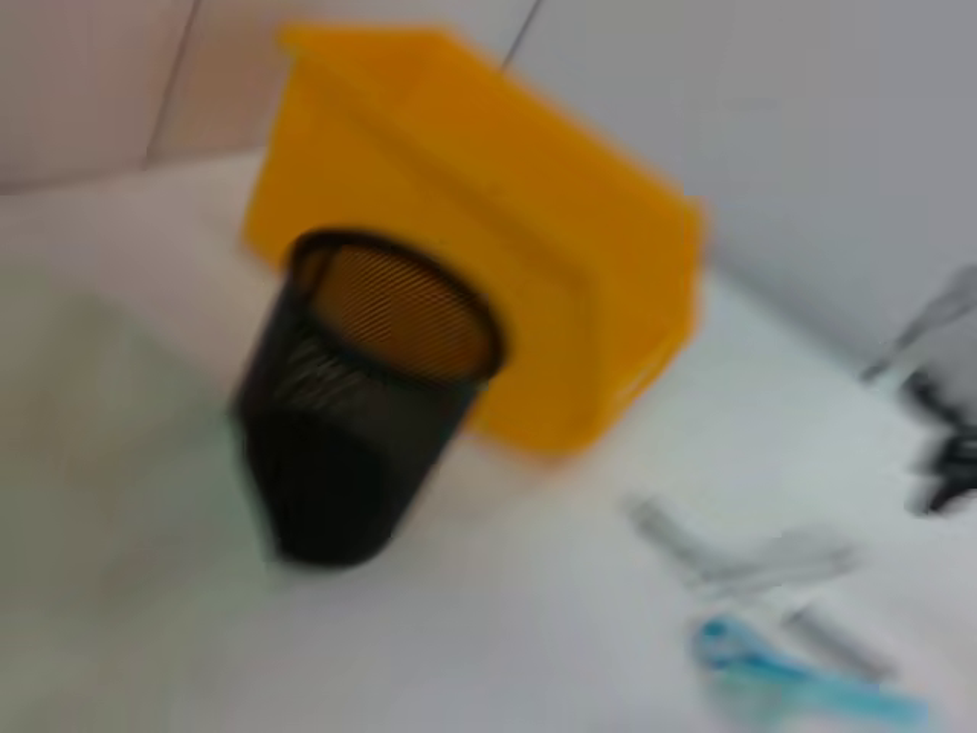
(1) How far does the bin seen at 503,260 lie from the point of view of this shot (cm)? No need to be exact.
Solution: Around 40 cm.
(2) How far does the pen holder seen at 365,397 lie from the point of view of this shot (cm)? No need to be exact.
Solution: Around 31 cm.
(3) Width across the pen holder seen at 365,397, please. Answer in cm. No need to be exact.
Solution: Around 8 cm.
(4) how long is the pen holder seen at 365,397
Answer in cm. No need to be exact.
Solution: Around 11 cm.
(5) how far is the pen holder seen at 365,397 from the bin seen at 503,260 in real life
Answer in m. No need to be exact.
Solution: Around 0.12 m.
